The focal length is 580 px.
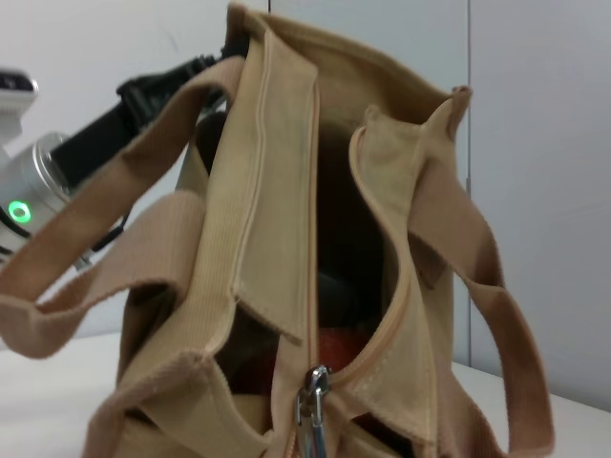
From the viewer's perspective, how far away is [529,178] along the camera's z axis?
0.592 m

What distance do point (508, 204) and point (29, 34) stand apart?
632 mm

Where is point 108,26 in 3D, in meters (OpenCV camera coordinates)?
(-0.282, -0.283, 0.809)

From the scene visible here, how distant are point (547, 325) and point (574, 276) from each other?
0.206 feet

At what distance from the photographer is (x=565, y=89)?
1.812 ft

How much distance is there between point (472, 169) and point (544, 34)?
6.14 inches

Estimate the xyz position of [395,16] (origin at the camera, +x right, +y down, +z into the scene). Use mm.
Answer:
(106, -272, 739)

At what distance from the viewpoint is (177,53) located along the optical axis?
2.845 feet

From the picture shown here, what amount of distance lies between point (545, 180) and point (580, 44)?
129mm

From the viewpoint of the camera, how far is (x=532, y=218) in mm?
592

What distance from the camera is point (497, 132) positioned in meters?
0.623

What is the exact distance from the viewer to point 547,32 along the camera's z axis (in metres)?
0.565

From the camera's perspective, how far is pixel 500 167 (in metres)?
0.622

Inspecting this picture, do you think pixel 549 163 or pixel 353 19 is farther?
pixel 353 19

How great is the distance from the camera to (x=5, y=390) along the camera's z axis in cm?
59.8

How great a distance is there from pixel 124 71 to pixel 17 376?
17.01 inches

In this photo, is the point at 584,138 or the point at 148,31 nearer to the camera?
the point at 584,138

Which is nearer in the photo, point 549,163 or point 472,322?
point 549,163

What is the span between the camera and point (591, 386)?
1.849 ft

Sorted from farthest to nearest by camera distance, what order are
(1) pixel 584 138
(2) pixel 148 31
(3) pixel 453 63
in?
(2) pixel 148 31, (3) pixel 453 63, (1) pixel 584 138

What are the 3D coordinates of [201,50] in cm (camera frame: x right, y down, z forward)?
(-16.8, -27.6, 88.8)

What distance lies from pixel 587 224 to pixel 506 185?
9.7cm

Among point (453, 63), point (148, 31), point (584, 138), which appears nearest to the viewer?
point (584, 138)
